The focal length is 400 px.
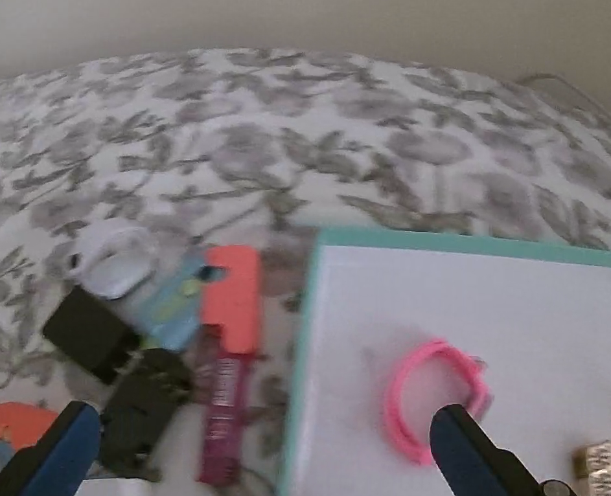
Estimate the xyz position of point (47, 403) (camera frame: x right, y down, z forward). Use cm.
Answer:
(-16.2, 9.6, 20.0)

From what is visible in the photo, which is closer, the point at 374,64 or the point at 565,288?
the point at 565,288

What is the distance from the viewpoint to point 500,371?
198mm

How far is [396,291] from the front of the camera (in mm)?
232

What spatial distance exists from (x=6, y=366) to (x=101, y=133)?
259mm

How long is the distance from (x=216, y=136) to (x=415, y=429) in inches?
11.06

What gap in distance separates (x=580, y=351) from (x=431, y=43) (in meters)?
0.369

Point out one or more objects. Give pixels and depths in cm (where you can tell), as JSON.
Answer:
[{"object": "coral plastic comb", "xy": [232, 298], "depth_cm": 21.9}, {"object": "soft matt floral cloth", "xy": [320, 136], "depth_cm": 32.7}, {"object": "smooth matt cardboard tray", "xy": [501, 247], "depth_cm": 22.1}, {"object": "rubbery pink bracelet", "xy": [411, 408]}]

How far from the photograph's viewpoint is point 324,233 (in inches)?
8.95

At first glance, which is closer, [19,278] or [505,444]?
[505,444]

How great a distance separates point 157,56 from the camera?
47.6cm

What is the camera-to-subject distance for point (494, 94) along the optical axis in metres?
0.366

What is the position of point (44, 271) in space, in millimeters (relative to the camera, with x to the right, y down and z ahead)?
(-202, 14, 263)

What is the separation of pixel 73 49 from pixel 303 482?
68.0cm

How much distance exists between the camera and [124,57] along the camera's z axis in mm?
493

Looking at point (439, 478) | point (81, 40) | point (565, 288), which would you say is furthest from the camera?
point (81, 40)

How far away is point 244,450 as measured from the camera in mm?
185

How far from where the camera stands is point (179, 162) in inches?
12.60
